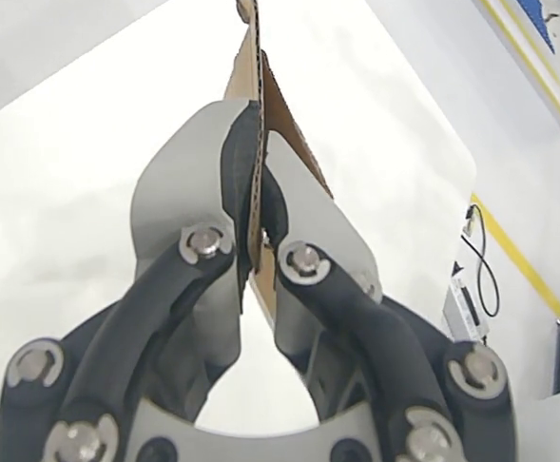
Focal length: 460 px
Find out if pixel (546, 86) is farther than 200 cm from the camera Yes.
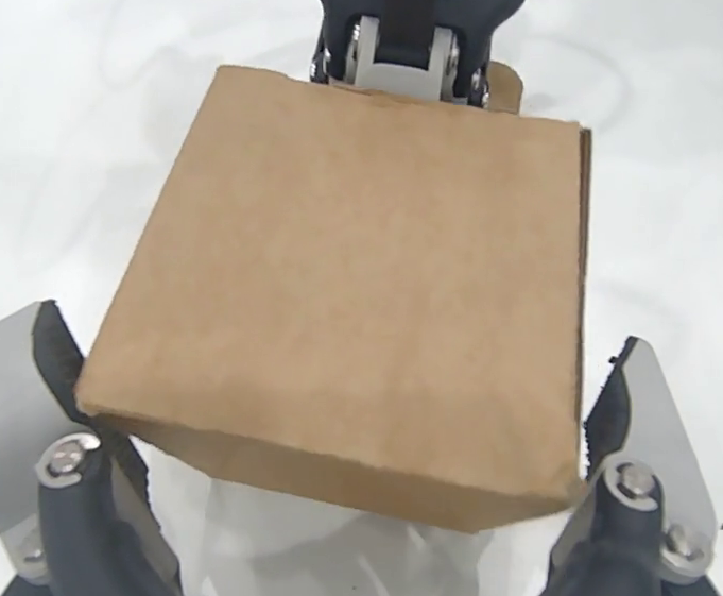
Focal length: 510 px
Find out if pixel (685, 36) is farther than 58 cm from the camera No.
